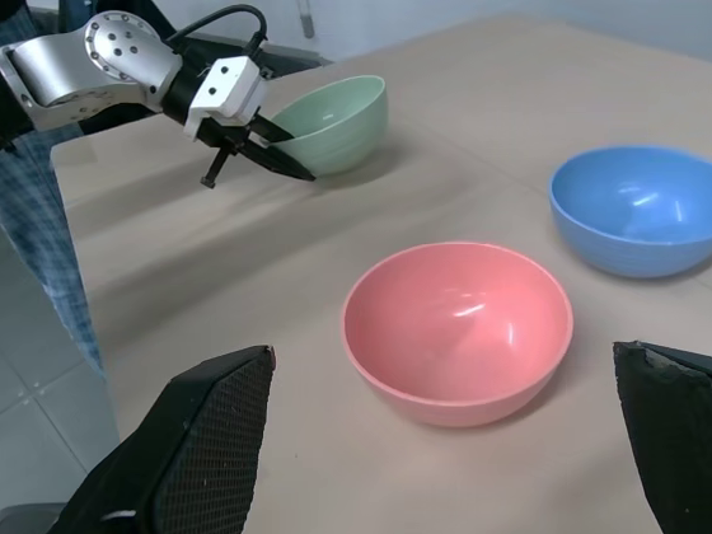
**The blue bowl @ column 640, row 210 would fall on which page of a book spread, left or right, if the image is printed mirrored?**
left

**If the wrist turned the camera toward the blue bowl @ column 640, row 210, would it be turning left or right?**
right

